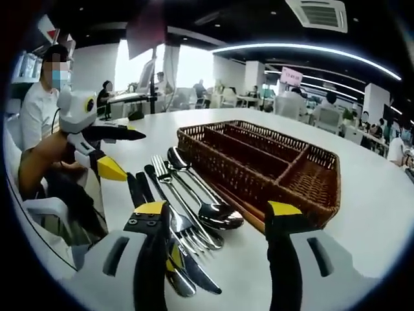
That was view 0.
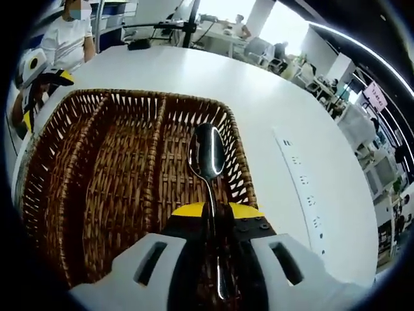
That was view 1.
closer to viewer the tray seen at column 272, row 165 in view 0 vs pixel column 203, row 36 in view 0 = The tray seen at column 272, row 165 in view 0
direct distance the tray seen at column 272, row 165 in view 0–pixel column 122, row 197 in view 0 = 10.5 inches
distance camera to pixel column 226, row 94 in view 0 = 144.1 inches
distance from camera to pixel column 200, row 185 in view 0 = 8.8 inches
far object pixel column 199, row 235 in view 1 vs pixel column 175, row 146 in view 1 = Pixel column 175, row 146 in view 1
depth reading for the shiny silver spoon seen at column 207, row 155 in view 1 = 5.9 inches
